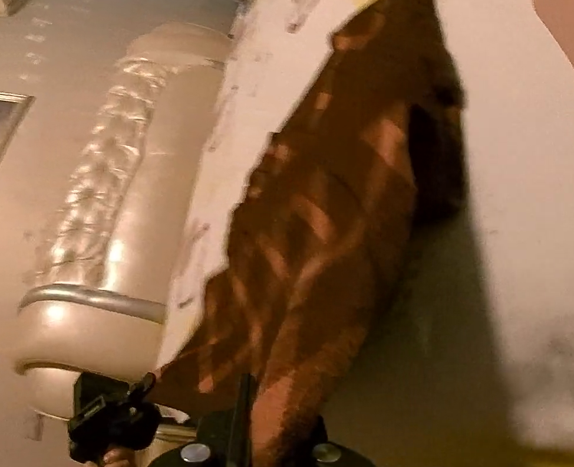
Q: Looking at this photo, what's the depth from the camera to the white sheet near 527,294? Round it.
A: 13 centimeters
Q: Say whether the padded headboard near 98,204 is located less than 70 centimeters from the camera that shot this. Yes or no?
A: no
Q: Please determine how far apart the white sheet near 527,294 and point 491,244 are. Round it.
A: 3 centimeters
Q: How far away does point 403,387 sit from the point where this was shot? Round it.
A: 18 centimeters
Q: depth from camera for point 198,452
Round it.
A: 7 centimeters
